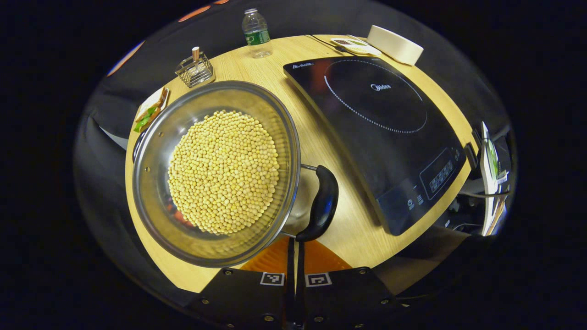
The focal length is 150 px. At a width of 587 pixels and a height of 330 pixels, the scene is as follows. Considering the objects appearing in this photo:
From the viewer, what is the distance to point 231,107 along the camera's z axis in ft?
0.66

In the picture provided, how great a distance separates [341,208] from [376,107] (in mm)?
163

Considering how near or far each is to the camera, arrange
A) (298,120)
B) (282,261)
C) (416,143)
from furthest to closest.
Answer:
(298,120)
(416,143)
(282,261)

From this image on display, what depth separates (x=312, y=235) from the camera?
116 mm

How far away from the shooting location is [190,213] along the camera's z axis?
16.5 centimetres

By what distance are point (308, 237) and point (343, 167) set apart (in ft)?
0.38

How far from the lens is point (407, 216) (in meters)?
0.13

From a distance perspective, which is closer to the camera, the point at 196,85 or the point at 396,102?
the point at 396,102

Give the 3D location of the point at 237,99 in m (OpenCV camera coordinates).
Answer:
(-0.083, -0.113, 0.184)

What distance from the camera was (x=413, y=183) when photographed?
13.4 cm

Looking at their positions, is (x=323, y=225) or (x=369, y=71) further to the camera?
(x=369, y=71)

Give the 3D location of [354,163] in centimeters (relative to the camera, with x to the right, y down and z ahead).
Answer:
(6.7, -0.3, 15.1)

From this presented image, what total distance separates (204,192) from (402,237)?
1.001ft

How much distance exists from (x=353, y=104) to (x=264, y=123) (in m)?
0.13

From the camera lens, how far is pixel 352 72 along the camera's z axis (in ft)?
0.61

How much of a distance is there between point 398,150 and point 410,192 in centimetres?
6.1

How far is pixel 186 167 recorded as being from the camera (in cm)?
18.6

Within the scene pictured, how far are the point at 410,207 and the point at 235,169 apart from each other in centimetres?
23.5

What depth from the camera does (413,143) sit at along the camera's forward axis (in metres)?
0.15

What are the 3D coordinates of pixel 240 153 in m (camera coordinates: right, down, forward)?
(-0.073, -0.021, 0.193)

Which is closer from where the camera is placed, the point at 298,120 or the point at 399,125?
the point at 399,125

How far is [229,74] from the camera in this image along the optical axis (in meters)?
0.27

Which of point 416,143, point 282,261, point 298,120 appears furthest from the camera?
point 298,120
